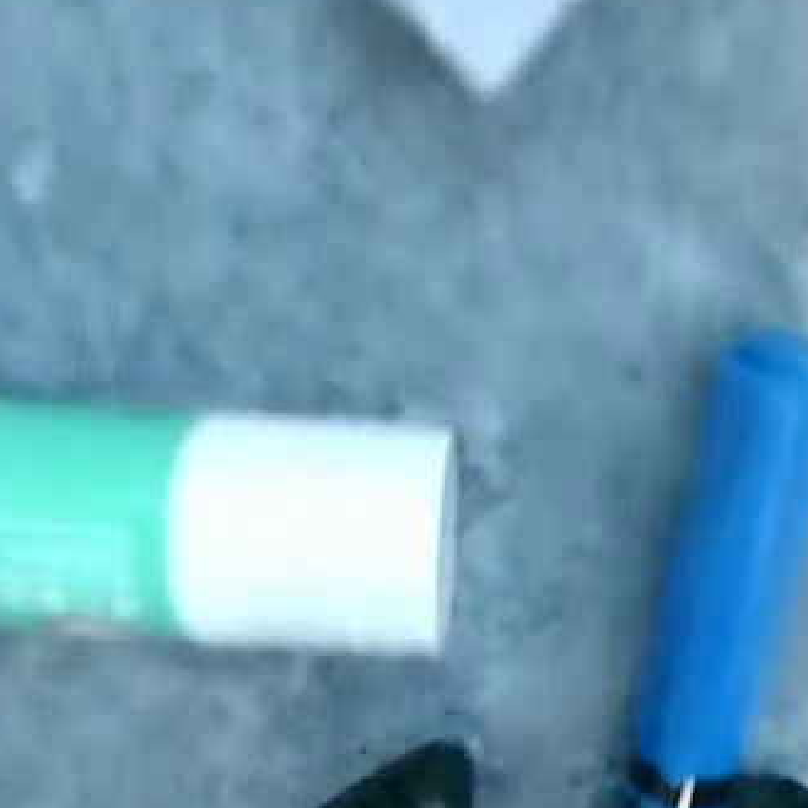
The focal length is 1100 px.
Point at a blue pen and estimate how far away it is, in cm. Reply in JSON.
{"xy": [782, 399], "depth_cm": 10.2}
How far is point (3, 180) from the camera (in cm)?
10.2
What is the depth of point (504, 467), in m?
0.113
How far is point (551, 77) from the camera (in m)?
0.098
